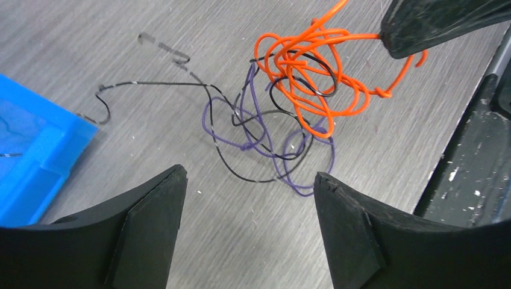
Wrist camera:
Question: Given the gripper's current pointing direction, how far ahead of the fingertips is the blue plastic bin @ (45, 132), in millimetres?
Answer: Approximately 37 millimetres.

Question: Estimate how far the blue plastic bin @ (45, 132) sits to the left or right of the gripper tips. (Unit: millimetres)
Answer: 139 millimetres to the left, more or less.

